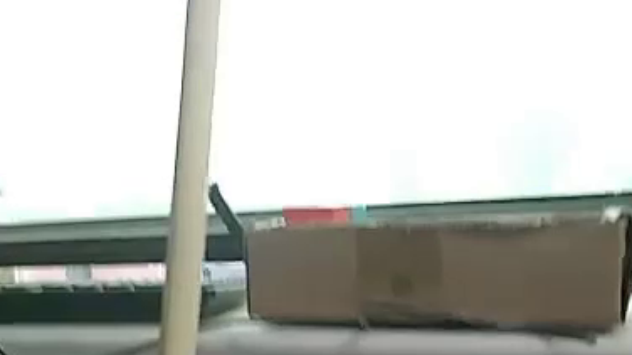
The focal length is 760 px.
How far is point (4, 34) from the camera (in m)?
0.865
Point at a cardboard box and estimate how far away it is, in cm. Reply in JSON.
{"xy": [437, 276], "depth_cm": 37.5}
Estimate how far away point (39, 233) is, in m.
0.935
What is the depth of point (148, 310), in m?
0.443
